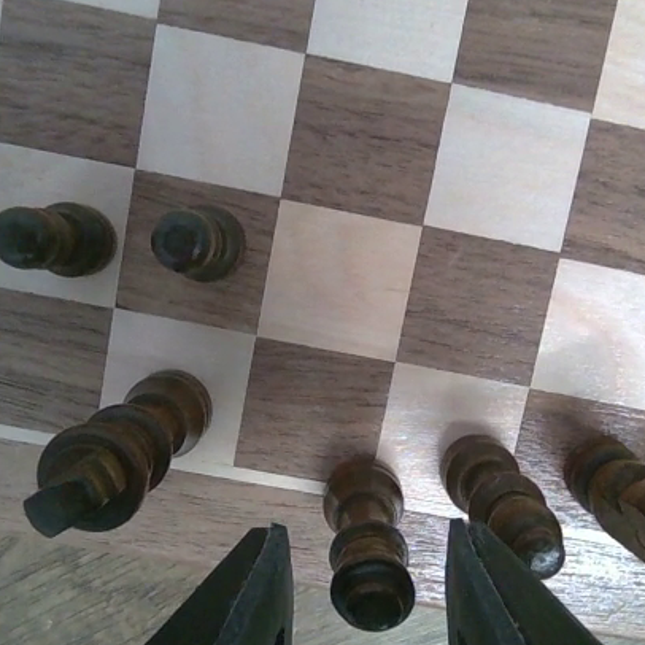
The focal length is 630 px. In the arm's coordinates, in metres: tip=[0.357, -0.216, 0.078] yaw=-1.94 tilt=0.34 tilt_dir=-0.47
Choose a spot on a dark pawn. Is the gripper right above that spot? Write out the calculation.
Dark pawn: pixel (65, 240)
Where the gripper would land: (370, 554)
Offset right in the image: about -0.054 m
Offset up in the image: about 0.051 m
Image right, in the arm's axes = (cos(yaw), sin(yaw)) = (cos(-1.94), sin(-1.94)) = (-0.361, -0.933)
Image up, in the arm's axes = (-sin(yaw), cos(yaw)) = (0.933, -0.361)
Move = offset right * image right + offset up * image up = -0.054 * (-0.361, -0.933) + 0.051 * (0.933, -0.361) = (0.067, 0.032) m
Target = tip + move = (0.357, -0.216) + (0.067, 0.032) = (0.424, -0.184) m
Length of the move = sqrt(0.067^2 + 0.032^2) = 0.074 m
Lined up (within 0.02 m)? 0.074 >= 0.02, so no
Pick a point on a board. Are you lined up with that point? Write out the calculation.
Board: pixel (521, 181)
Where the gripper would land: (370, 554)
Offset right in the image: about 0.034 m
Offset up in the image: about 0.064 m
Image right, in the arm's axes = (cos(yaw), sin(yaw)) = (cos(-1.94), sin(-1.94)) = (-0.361, -0.933)
Image up, in the arm's axes = (-sin(yaw), cos(yaw)) = (0.933, -0.361)
Move = offset right * image right + offset up * image up = 0.034 * (-0.361, -0.933) + 0.064 * (0.933, -0.361) = (0.047, -0.055) m
Target = tip + move = (0.357, -0.216) + (0.047, -0.055) = (0.404, -0.271) m
Length of the move = sqrt(0.047^2 + (-0.055)^2) = 0.072 m
Lined up (within 0.02 m)? 0.072 >= 0.02, so no
